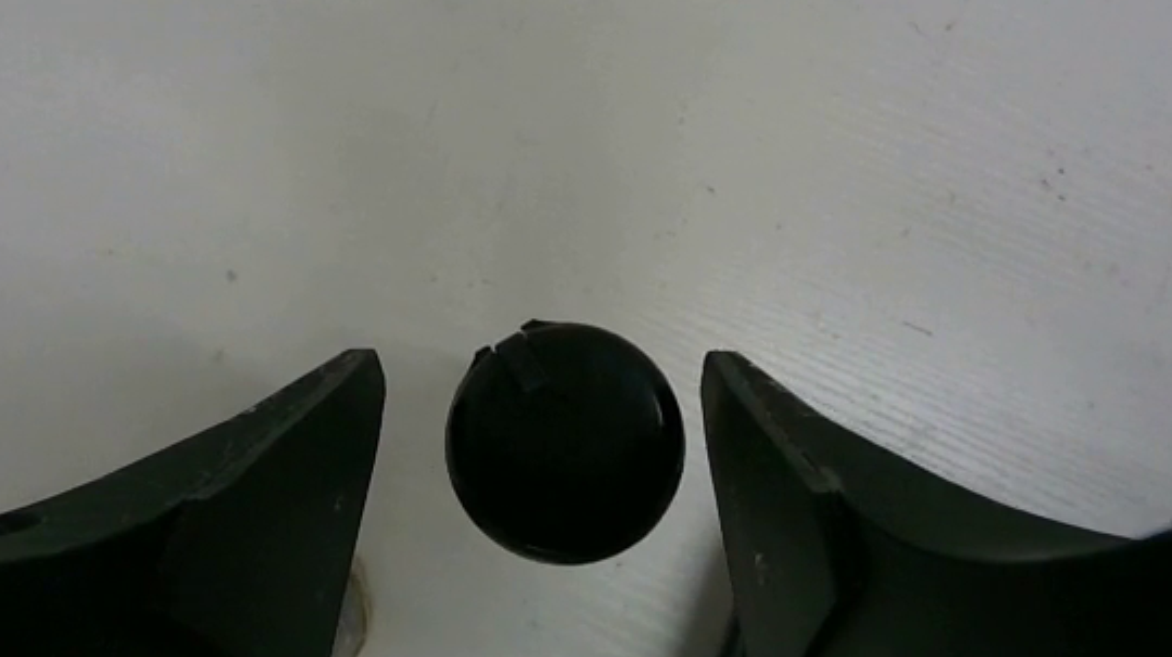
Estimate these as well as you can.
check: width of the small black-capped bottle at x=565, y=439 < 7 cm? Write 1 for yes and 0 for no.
1
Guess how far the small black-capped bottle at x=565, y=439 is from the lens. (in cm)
~14.3 cm.
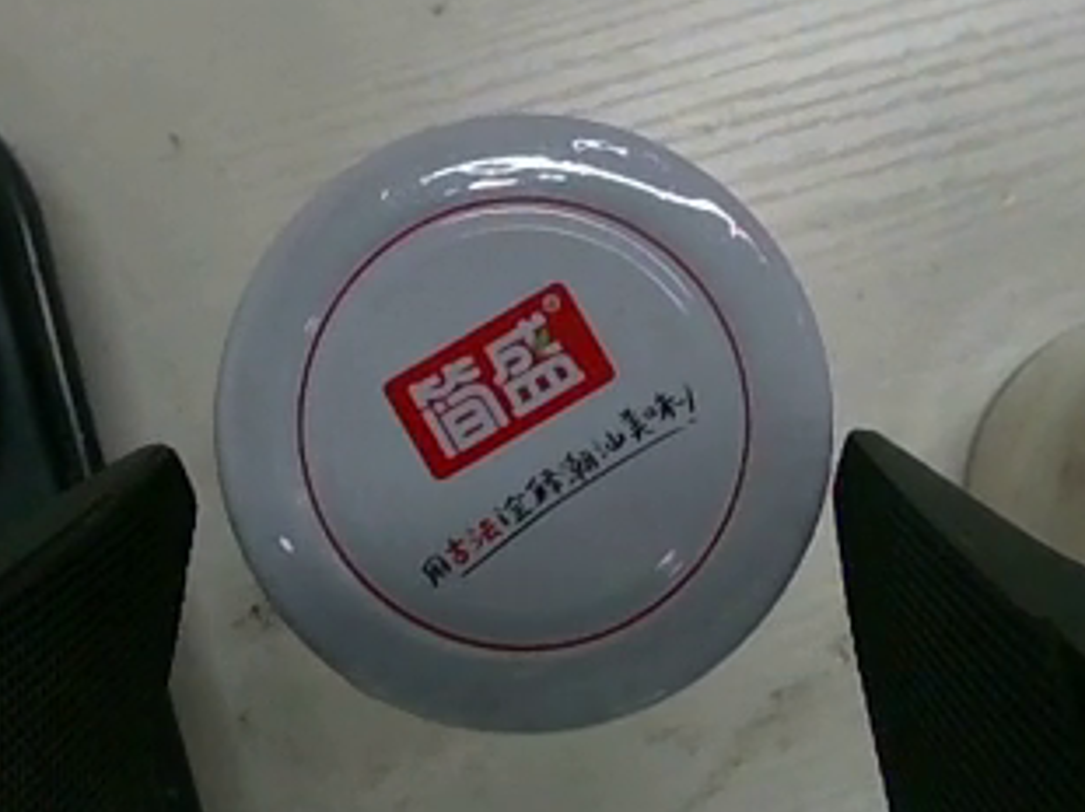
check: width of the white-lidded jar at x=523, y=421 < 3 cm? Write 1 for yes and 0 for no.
0
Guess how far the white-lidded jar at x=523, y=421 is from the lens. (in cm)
~13.5 cm.
